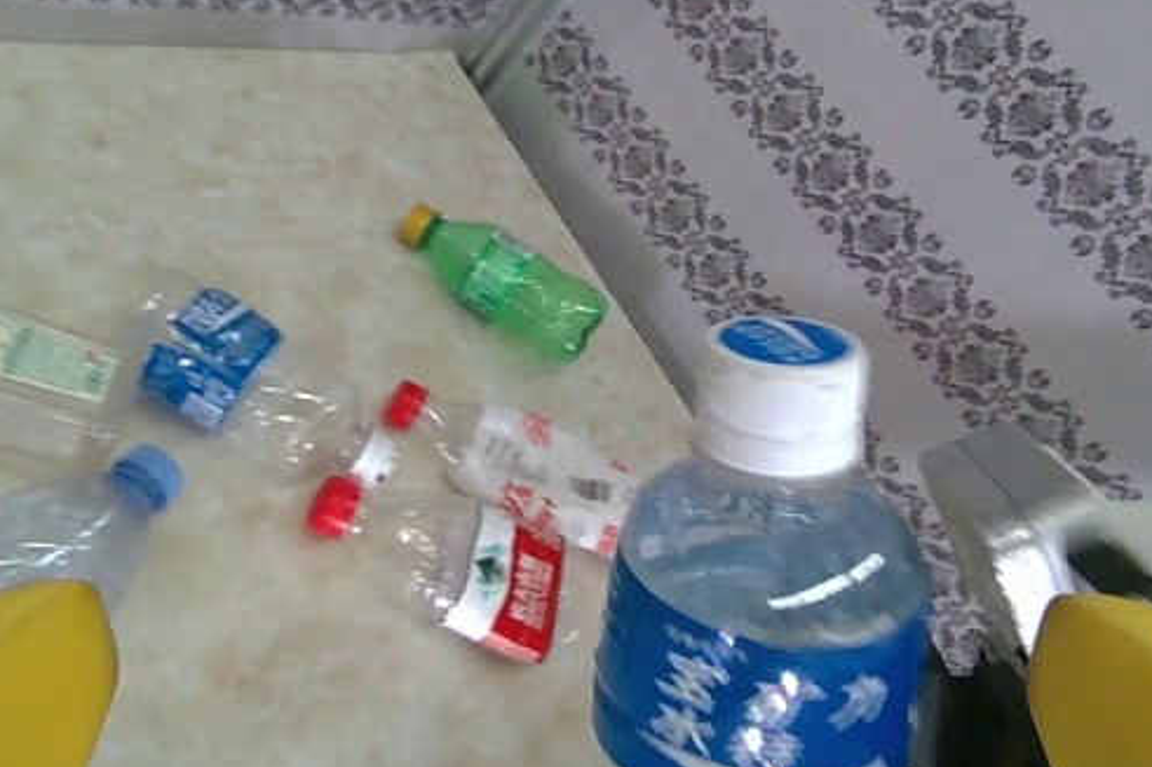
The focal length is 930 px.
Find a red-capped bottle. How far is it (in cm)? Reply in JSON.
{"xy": [482, 573], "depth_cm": 51.2}
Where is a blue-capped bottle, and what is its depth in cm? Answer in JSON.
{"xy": [763, 643], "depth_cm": 16.1}
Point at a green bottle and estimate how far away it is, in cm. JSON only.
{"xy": [482, 266], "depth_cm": 65.0}
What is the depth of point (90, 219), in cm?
53.7
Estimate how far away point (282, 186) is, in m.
0.65
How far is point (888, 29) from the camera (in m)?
0.66
